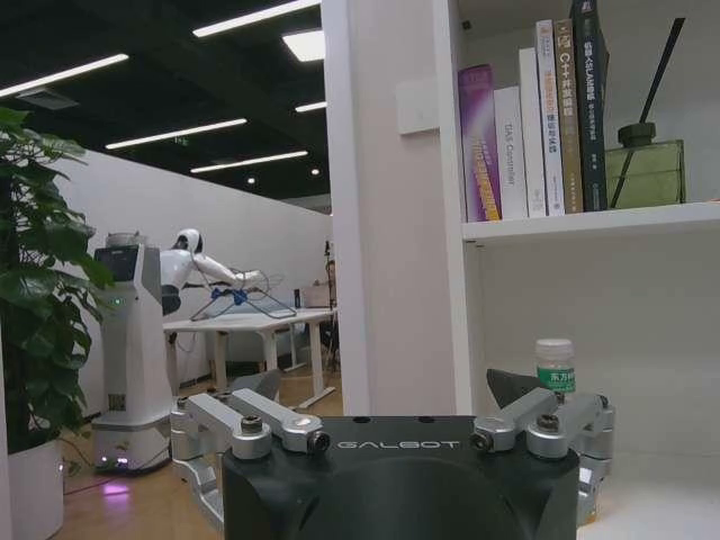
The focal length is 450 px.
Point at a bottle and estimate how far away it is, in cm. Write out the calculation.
Pixel: (554, 353)
Edge pixels: (536, 371), (572, 369)
Size in the image = √((572 - 536)² + (371 - 369)²) = 36 px
True size ≈ 3.8 cm
Distance from the camera = focal length · true size / size in the image = 450 · 3.8 / 36 = 47.5 cm
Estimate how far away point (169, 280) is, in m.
2.766
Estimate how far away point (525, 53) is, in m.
0.527
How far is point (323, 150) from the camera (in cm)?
679.0
